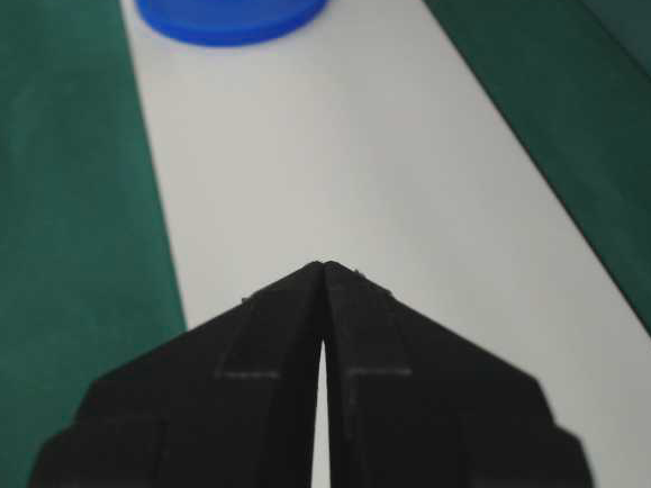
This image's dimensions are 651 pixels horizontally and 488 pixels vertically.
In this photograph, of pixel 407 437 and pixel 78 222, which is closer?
pixel 407 437

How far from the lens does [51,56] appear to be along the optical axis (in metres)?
0.51

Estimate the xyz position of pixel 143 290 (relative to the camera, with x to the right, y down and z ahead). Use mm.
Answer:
(-94, 24, 379)

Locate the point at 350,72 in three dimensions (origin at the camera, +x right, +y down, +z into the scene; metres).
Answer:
(0.016, -0.112, 0.481)

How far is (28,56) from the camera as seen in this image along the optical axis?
0.51 meters

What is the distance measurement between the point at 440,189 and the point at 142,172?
174 millimetres

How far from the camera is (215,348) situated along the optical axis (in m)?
0.10

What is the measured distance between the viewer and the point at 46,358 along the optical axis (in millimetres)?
355

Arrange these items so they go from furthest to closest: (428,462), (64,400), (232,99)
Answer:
(232,99) > (64,400) > (428,462)

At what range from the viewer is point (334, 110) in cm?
45.8

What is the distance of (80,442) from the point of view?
7.2cm

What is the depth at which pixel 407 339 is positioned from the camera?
0.334 feet

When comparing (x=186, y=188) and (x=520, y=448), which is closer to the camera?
(x=520, y=448)

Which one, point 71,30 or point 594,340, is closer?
point 594,340

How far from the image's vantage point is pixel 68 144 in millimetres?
450

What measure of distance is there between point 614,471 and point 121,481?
288 millimetres

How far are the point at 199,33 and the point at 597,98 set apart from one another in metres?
0.26

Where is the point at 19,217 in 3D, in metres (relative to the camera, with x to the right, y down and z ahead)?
(-0.173, -0.015, 0.414)

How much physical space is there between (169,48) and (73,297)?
0.20 m

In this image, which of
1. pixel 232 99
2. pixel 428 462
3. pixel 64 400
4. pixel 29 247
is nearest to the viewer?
pixel 428 462

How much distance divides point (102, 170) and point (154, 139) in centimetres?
3.6

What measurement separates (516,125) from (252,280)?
0.20 meters

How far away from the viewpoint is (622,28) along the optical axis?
493 millimetres
